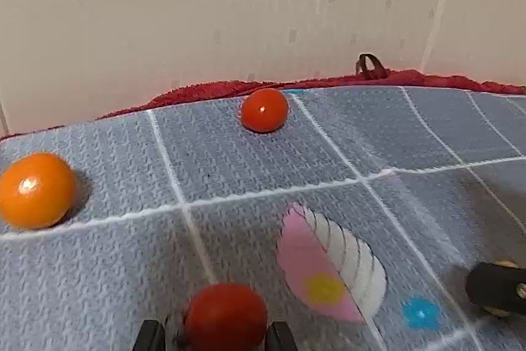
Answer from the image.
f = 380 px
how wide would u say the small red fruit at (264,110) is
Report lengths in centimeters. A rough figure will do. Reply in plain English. It measures about 3 cm.
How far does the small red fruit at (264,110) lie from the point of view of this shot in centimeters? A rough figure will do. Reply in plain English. It's 22 cm away.
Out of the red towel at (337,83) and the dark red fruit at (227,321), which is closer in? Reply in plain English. The nearer one is the dark red fruit.
